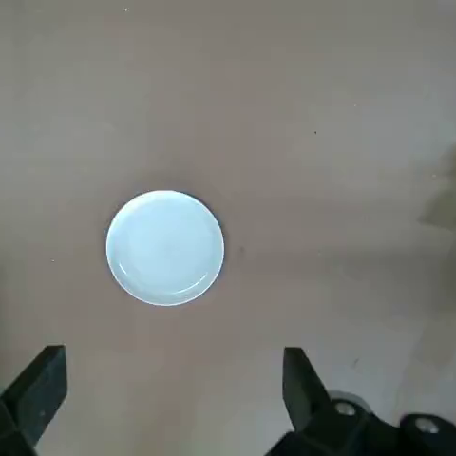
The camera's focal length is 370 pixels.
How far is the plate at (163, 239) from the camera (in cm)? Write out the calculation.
Physical size: about 18.4 cm
Opposite edges: (106, 248), (223, 248)
Apparent size = 223 - 106 = 117 px
Distance = focal length * physical size / apparent size = 370 * 18.4 / 117 = 58.2 cm
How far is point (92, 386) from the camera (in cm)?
64.0
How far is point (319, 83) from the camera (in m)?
0.56
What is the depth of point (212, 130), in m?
0.57
